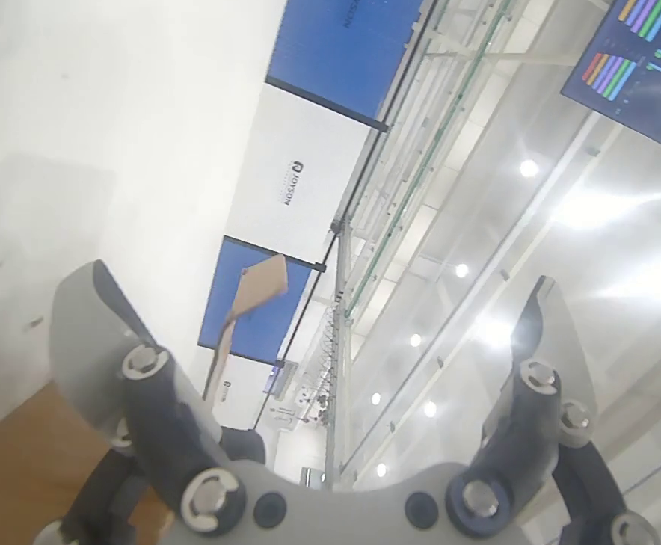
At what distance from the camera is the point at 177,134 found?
23.9 centimetres

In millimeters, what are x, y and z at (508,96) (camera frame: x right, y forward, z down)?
(2602, 4950, -2580)

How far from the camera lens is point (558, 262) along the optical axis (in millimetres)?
4548

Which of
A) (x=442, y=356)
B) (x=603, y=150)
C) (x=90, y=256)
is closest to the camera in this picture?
(x=90, y=256)

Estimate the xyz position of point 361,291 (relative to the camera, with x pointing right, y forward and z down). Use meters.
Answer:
(0.587, 6.714, 0.346)

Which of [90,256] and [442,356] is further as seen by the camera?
[442,356]

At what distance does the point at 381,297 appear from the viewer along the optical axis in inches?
279.71

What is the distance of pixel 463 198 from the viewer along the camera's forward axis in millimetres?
5731

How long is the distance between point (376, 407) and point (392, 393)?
0.505m

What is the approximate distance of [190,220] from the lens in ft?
1.147

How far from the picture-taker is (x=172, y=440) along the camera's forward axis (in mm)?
74

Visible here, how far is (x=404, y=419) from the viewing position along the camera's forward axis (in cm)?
613.9

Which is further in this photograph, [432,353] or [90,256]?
[432,353]

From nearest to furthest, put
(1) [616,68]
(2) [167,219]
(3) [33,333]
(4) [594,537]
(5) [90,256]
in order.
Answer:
(4) [594,537] → (3) [33,333] → (5) [90,256] → (2) [167,219] → (1) [616,68]

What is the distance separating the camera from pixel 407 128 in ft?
18.439

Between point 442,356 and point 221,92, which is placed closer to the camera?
point 221,92

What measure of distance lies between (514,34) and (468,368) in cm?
490.2

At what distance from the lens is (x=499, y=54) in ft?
15.476

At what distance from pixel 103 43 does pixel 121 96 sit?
0.028 metres

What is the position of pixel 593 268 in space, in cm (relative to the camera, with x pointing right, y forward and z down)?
(327.5, 420.2, -4.2)

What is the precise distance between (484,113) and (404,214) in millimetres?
1977

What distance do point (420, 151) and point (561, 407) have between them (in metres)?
6.183

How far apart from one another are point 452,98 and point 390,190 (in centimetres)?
173.1
